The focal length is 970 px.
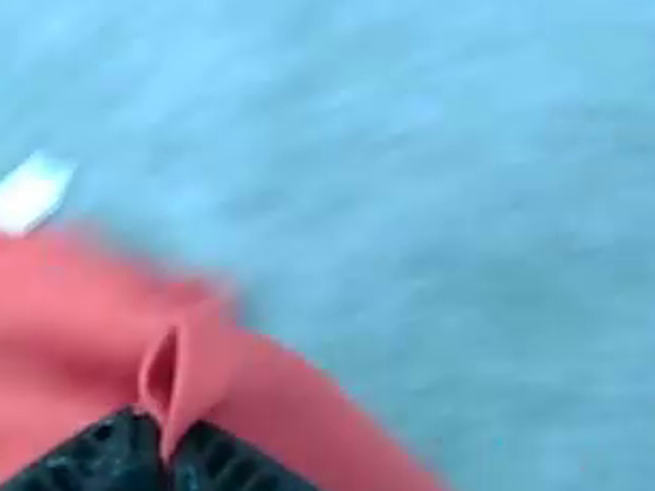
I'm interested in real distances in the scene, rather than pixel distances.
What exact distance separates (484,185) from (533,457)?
3.49 inches

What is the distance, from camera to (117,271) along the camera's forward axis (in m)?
0.292

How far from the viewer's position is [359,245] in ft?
1.038

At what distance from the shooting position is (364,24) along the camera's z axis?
0.331 m

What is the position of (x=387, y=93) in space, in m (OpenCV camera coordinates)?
(0.019, -0.050, 0.328)

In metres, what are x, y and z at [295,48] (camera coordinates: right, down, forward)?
(-0.011, -0.065, 0.326)

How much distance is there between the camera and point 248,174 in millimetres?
315

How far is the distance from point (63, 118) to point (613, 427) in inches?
7.89

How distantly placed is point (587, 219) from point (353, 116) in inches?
3.29

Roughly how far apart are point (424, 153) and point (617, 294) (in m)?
0.077

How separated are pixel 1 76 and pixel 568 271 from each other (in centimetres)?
19.4

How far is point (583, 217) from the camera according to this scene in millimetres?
331

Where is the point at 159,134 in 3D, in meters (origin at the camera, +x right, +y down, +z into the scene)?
(-0.054, -0.036, 0.312)

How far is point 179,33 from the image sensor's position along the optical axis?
32.0cm

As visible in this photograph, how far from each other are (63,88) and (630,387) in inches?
8.07

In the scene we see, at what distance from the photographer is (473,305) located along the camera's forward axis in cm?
31.9

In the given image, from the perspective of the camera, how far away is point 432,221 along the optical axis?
1.057ft

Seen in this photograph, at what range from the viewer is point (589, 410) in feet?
1.044
